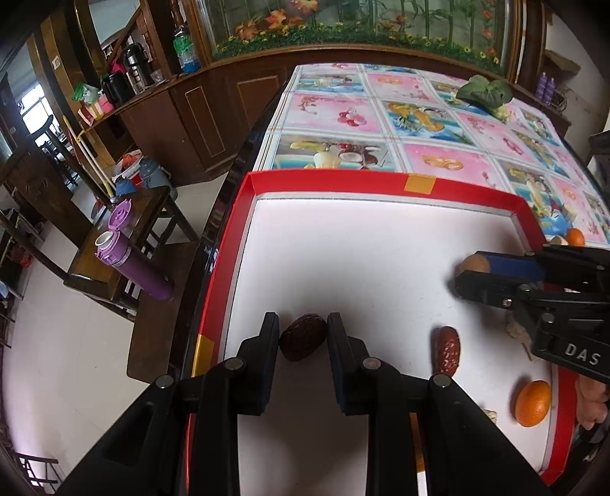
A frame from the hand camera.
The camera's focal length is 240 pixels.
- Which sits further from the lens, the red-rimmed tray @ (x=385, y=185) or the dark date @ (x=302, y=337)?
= red-rimmed tray
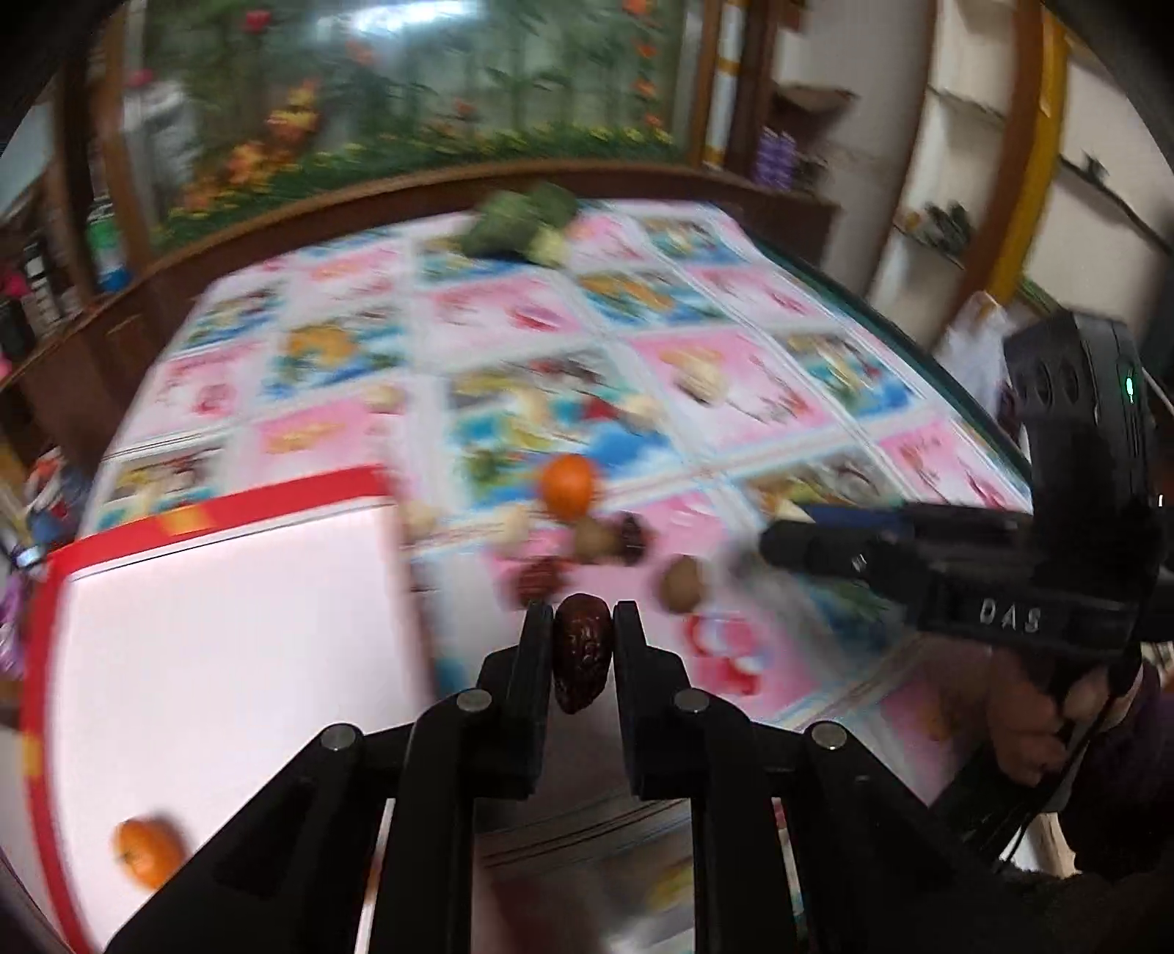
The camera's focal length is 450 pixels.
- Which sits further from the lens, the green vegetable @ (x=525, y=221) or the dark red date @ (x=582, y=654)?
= green vegetable
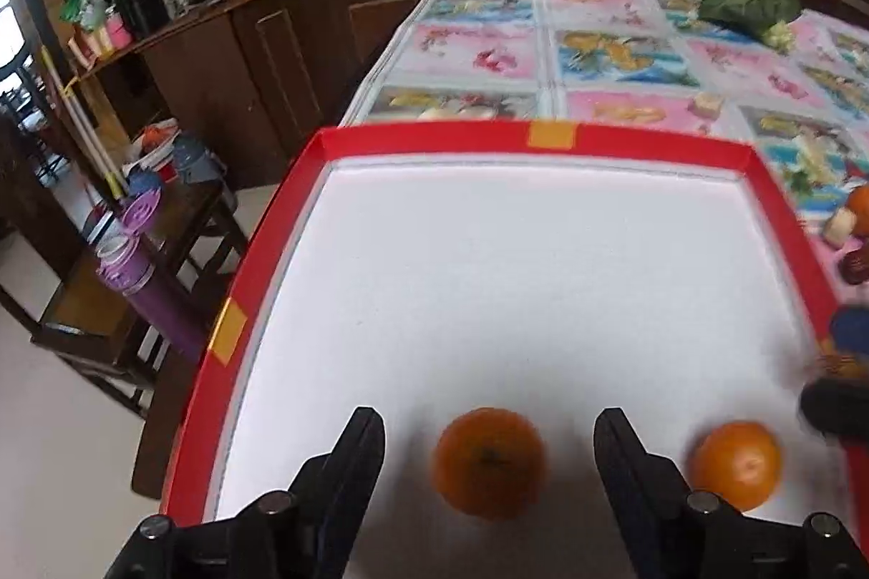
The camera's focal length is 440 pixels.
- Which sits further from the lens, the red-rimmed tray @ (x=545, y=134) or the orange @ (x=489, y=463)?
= red-rimmed tray
